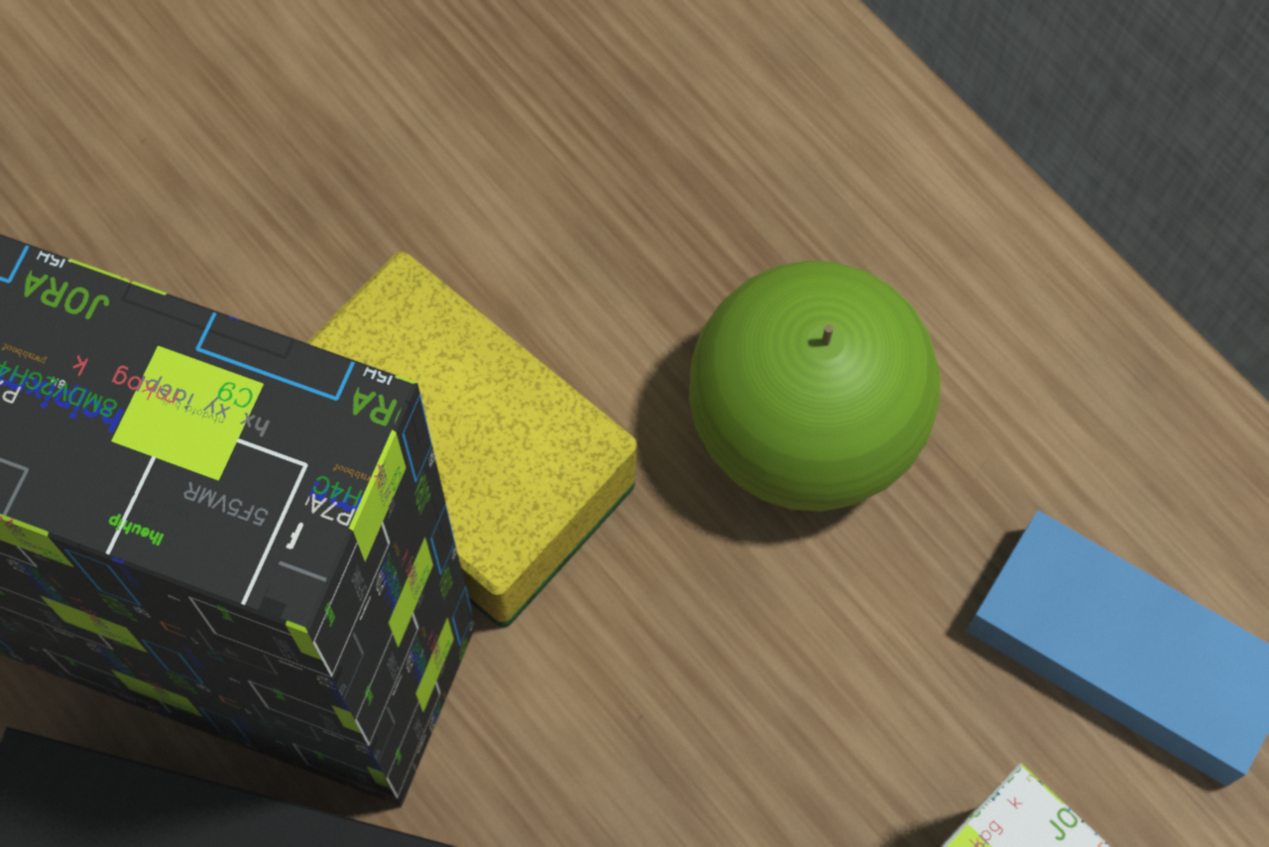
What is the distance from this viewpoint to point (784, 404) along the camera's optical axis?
0.592 m

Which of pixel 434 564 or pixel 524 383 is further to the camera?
pixel 524 383

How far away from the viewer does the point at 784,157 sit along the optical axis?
69.2 centimetres

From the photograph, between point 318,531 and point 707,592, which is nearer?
point 318,531

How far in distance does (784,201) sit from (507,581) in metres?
0.171

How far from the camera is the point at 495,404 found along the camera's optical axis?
24.27 inches

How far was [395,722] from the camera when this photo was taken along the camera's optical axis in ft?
1.820

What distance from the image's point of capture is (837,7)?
2.335 feet

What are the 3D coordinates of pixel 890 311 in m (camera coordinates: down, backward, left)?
(-0.032, -0.604, -0.075)

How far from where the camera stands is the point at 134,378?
17.28 inches

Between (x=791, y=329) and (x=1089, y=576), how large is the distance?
0.120 metres

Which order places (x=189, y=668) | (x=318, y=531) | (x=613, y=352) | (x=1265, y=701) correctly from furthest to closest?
(x=613, y=352), (x=1265, y=701), (x=189, y=668), (x=318, y=531)

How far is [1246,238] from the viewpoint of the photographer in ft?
3.235

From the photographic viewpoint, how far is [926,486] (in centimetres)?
65.2

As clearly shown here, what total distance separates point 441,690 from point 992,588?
167 mm

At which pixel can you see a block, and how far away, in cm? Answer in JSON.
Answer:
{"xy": [1130, 648], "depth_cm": 61.5}

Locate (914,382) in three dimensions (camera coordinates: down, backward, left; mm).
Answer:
(-12, -601, -81)

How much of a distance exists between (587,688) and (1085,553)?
156mm
